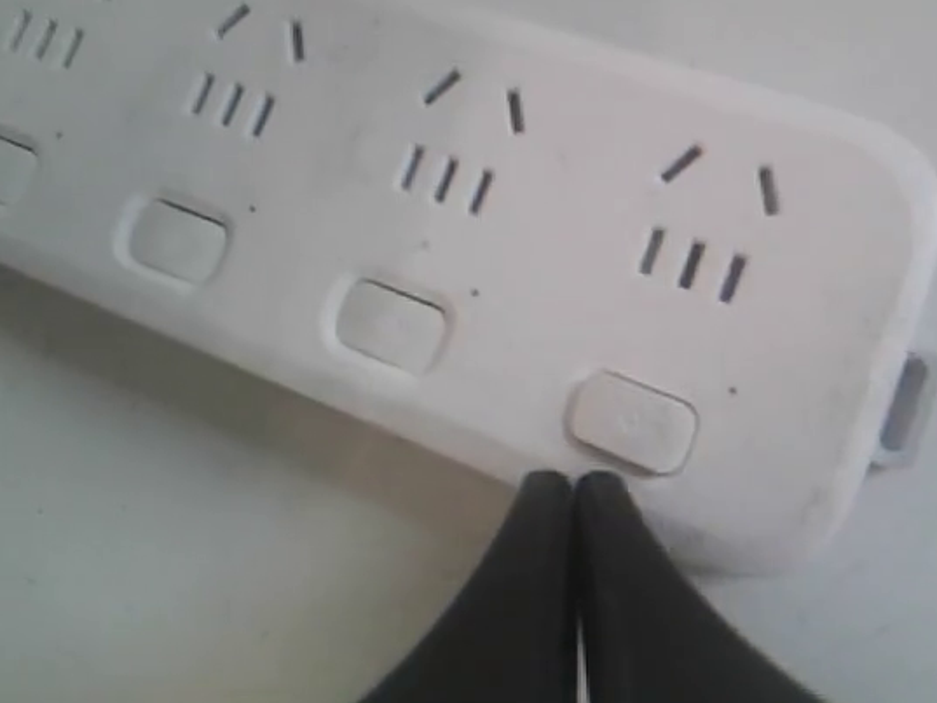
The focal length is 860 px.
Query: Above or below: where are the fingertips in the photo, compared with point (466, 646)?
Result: above
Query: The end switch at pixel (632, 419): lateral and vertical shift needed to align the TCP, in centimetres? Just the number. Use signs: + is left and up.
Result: (-1, 2)
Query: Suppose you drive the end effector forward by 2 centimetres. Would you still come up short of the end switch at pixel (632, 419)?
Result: no
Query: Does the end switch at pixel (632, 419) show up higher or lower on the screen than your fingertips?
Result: higher
